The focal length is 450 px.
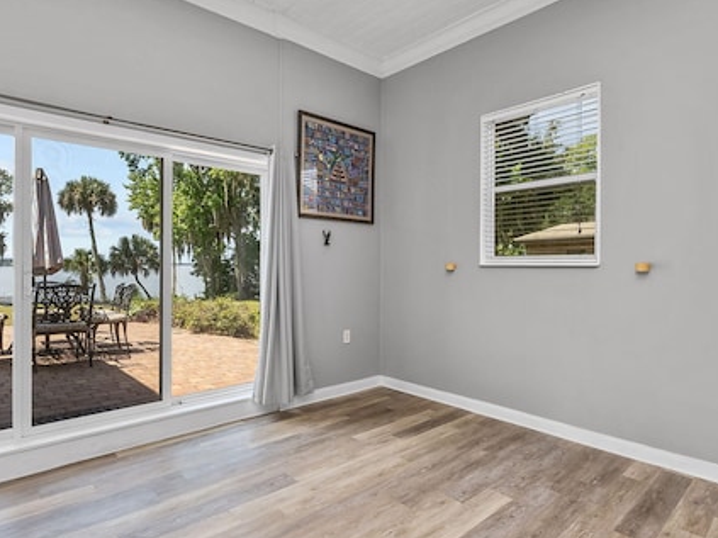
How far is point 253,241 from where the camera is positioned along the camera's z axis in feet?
11.8

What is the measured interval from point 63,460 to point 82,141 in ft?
6.09

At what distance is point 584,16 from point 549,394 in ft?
8.13

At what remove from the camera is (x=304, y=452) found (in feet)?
8.97

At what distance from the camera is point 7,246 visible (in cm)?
247

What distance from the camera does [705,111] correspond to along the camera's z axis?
237 centimetres

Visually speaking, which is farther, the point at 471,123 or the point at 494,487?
the point at 471,123

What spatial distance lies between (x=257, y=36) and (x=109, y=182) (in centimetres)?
155

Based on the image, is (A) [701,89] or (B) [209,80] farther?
(B) [209,80]

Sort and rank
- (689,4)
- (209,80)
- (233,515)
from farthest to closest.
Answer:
(209,80) > (689,4) > (233,515)

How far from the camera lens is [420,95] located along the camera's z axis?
12.7 ft

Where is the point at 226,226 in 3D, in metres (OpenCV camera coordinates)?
(-1.02, -0.33, 3.44)

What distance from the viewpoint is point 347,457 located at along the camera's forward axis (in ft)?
8.71

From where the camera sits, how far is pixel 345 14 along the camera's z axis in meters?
3.38

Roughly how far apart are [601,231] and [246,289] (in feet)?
8.35

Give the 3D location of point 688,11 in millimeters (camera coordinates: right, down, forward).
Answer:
(1802, -1411, 2428)

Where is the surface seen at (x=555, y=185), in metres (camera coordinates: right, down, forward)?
(1.34, -0.57, 3.03)

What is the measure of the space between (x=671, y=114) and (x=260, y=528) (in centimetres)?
299

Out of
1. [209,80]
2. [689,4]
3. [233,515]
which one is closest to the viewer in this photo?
[233,515]

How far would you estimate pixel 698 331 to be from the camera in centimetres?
240

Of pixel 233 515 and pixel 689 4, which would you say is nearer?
pixel 233 515

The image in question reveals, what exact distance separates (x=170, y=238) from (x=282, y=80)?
4.98 ft

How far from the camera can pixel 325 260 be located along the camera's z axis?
12.5ft
